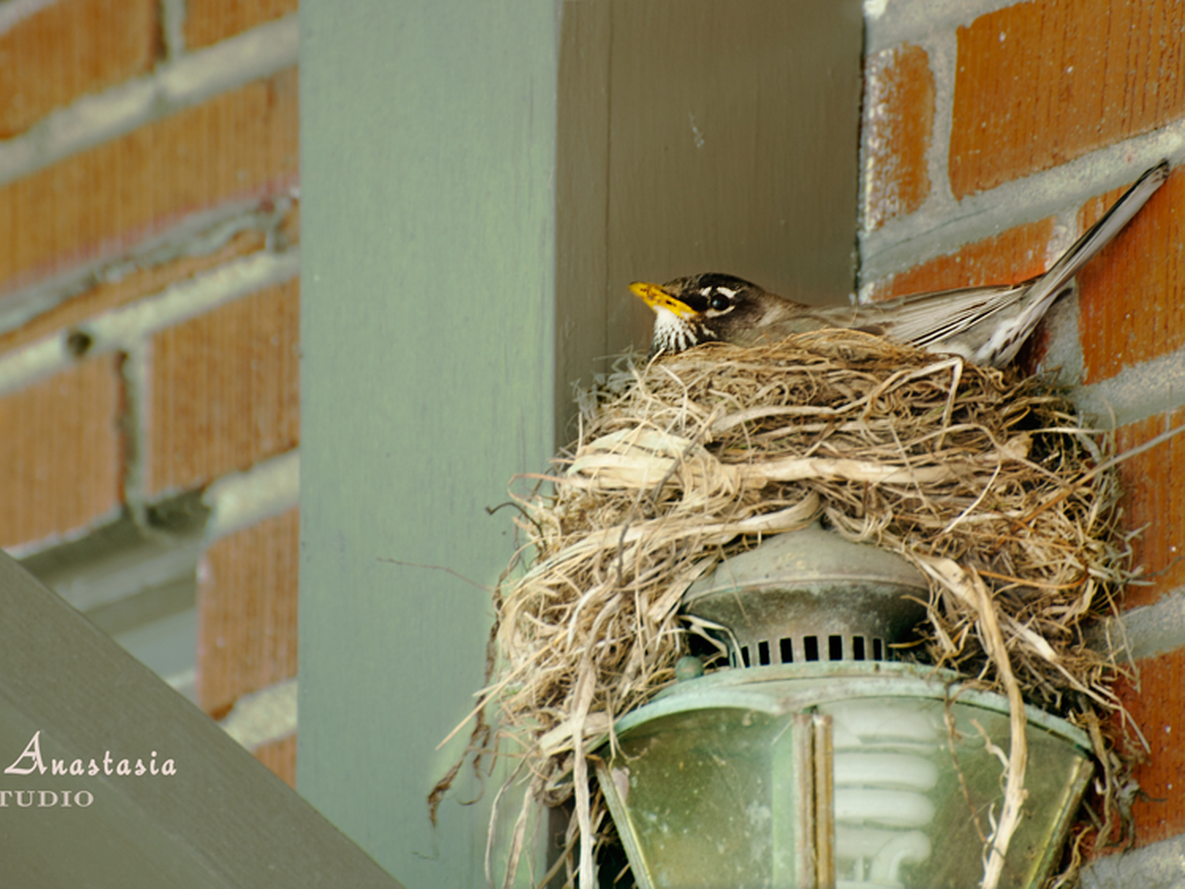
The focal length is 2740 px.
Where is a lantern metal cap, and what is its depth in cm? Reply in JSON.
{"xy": [812, 600], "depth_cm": 103.6}
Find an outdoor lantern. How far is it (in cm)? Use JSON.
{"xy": [831, 744], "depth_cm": 97.7}
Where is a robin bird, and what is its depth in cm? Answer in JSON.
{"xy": [897, 321], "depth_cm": 123.1}
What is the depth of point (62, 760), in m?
0.856
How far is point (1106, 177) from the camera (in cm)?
117.3
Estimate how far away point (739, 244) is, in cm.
122.6
